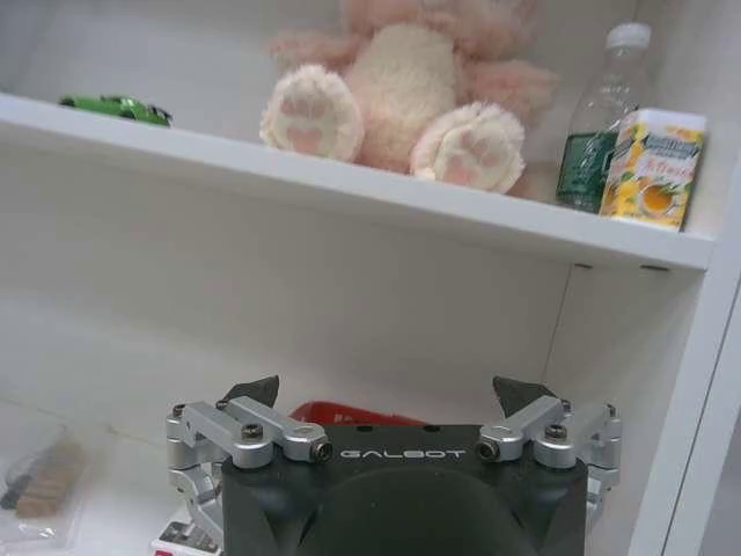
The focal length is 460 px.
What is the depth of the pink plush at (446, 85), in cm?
39.6
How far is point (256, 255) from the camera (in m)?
0.536
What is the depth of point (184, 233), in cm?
54.5
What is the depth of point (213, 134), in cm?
53.8
